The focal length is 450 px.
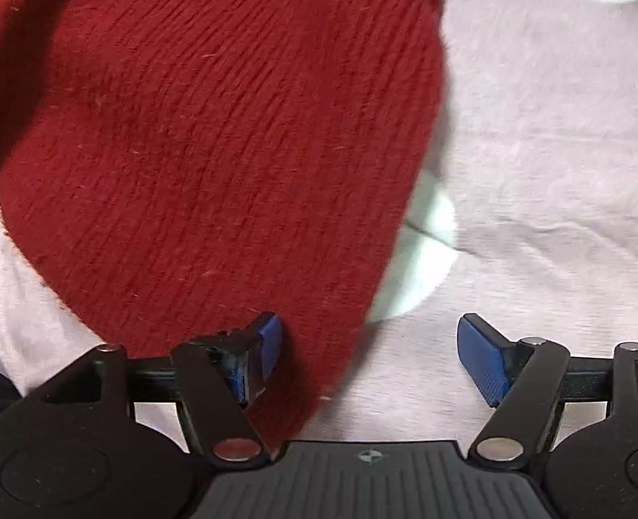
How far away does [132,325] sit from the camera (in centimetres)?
19.0

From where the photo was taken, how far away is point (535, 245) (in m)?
0.150

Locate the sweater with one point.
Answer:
(227, 77)

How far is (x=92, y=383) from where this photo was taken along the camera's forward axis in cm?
8.3

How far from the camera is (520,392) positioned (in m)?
0.072

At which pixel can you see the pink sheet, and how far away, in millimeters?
[611,131], 141 millimeters

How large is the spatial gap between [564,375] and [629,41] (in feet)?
0.487

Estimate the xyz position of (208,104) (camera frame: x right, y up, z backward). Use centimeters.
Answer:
(-4.7, 6.3, -17.5)

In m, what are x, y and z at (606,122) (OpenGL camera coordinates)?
(0.111, 0.052, -0.141)

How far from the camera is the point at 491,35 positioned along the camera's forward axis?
157mm

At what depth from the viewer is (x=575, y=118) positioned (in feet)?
0.479

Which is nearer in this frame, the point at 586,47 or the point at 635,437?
the point at 635,437

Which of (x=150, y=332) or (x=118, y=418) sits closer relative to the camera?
(x=118, y=418)

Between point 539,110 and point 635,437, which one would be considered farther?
point 539,110

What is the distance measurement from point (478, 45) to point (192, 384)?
0.162 metres

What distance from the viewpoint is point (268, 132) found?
170mm

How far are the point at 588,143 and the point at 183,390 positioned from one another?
0.159 metres

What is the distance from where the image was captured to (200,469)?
5.9cm

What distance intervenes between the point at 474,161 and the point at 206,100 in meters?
0.112
